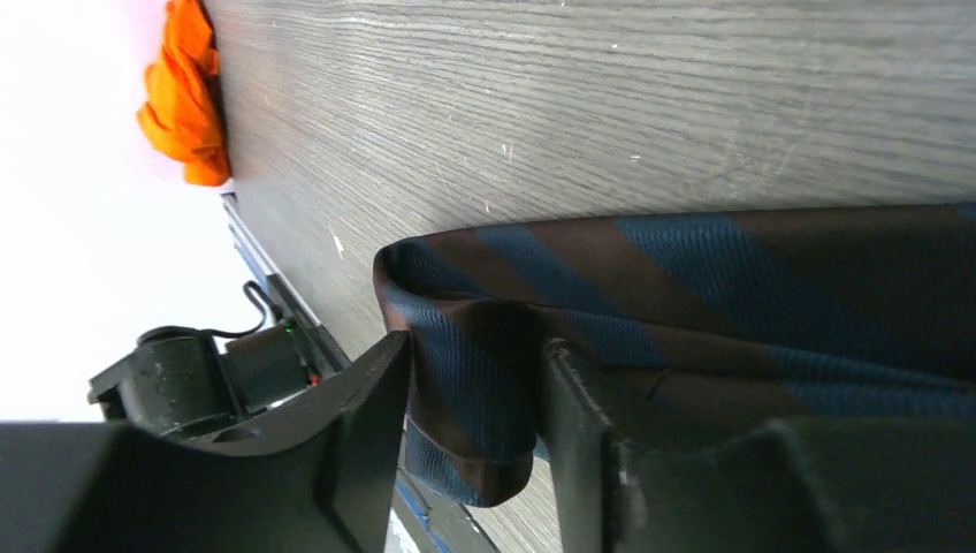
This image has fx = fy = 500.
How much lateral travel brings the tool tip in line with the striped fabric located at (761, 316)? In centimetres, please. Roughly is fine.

Right: 5 cm

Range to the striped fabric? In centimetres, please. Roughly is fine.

9 cm

